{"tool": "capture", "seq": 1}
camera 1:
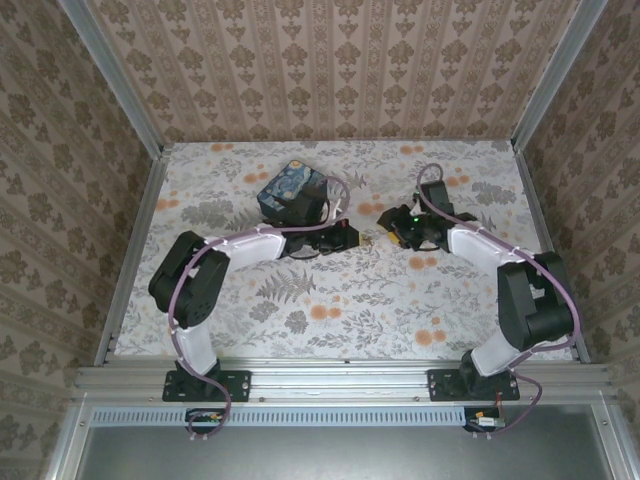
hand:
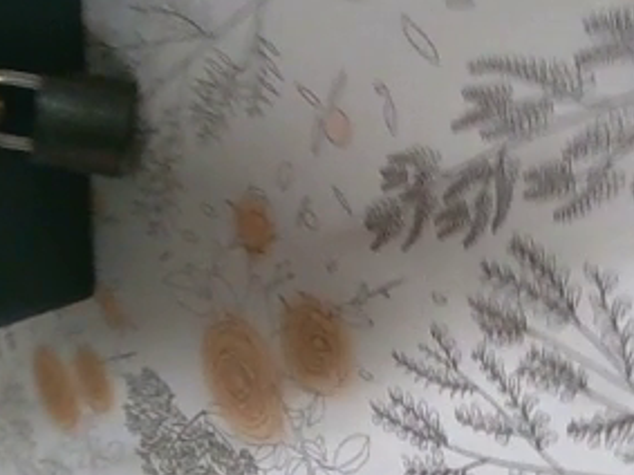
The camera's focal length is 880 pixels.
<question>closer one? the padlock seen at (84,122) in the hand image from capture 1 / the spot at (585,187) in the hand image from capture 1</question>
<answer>The spot at (585,187) in the hand image from capture 1.</answer>
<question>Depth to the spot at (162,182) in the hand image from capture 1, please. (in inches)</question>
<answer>11.0 inches.</answer>
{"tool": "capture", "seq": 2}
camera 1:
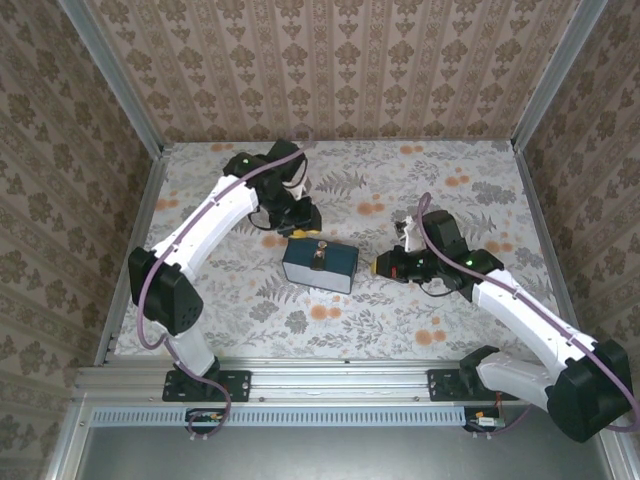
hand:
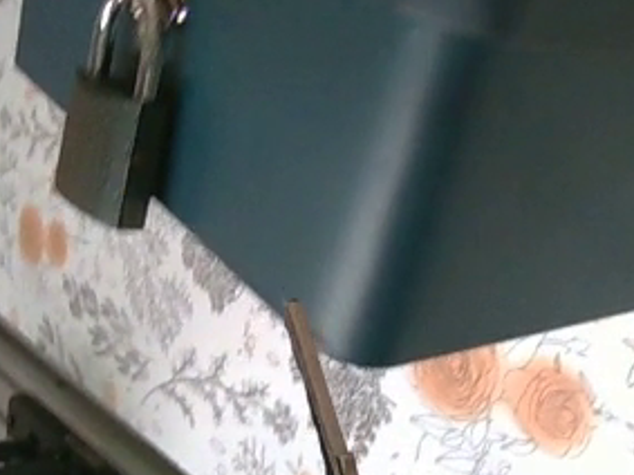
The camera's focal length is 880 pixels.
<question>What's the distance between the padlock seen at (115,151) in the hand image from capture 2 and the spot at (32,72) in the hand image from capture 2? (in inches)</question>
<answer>3.0 inches.</answer>
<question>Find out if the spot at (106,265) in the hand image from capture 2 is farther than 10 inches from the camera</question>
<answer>Yes.</answer>
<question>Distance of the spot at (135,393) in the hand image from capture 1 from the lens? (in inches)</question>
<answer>13.1 inches.</answer>
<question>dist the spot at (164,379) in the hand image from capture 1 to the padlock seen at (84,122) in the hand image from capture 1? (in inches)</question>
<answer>3.8 inches.</answer>
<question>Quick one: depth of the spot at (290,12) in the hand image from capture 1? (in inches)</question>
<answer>8.5 inches.</answer>
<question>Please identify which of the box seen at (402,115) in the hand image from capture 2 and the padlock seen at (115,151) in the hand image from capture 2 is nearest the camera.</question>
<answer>The box.</answer>
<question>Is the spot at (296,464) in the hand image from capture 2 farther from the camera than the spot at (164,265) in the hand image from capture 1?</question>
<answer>Yes.</answer>
